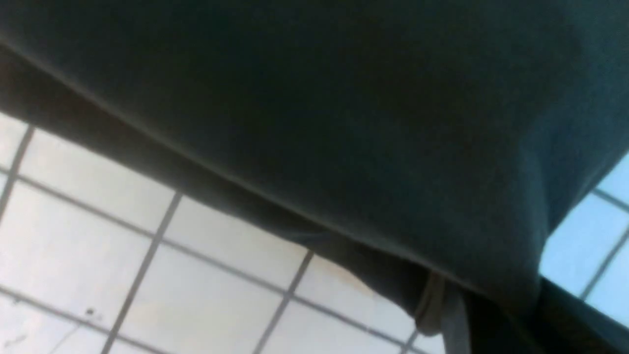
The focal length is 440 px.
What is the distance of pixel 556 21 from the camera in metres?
0.12

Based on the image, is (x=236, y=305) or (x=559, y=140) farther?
(x=236, y=305)

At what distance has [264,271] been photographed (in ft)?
0.50

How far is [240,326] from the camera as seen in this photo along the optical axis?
0.515 feet

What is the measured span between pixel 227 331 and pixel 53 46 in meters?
0.10

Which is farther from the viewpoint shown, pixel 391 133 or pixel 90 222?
pixel 90 222

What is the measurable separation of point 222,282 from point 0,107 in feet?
0.28

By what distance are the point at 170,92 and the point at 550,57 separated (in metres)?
0.10

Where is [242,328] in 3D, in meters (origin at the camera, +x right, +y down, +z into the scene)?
(-0.029, 0.051, 0.157)

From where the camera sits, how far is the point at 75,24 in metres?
0.12

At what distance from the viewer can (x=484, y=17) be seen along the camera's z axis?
4.64 inches

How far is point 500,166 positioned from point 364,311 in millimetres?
72

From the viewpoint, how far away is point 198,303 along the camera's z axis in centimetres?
15.4

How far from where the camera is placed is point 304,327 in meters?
0.16

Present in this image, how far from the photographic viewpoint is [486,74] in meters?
0.12

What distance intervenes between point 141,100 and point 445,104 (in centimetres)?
8.1

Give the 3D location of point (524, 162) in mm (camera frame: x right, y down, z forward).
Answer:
(52, -6, 116)

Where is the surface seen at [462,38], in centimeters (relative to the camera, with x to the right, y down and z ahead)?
(3.7, -3.9, 11.8)

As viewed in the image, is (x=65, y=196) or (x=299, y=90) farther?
(x=65, y=196)

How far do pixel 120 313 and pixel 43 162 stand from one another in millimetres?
56

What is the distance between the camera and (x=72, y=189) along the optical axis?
143 millimetres
